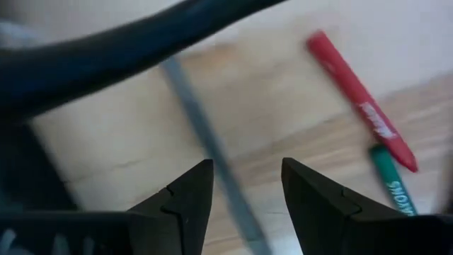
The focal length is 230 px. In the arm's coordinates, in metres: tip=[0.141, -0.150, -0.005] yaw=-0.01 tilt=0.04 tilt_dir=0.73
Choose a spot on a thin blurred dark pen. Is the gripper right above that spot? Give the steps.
Thin blurred dark pen: at (211, 153)
Spot straight below the gripper: (247, 160)
Error right in the image ~ -0.018 m
Error up in the image ~ 0.004 m
Image right, in the arm's axes = (cos(yaw), sin(yaw)) = (cos(-0.01), sin(-0.01)) = (1.000, -0.010)
Image up, in the arm's axes = (-sin(yaw), cos(yaw)) = (0.010, 1.000)
Move = error right * image right + error up * image up = -0.018 * (1.000, -0.010) + 0.004 * (0.010, 1.000) = (-0.018, 0.004) m
Target = tip + move = (0.141, -0.150) + (-0.018, 0.004) = (0.123, -0.146) m
Distance to move = sqrt((-0.018)**2 + 0.004**2) = 0.018 m
Lined up (within 0.02 m)? 0.018 < 0.02, so yes
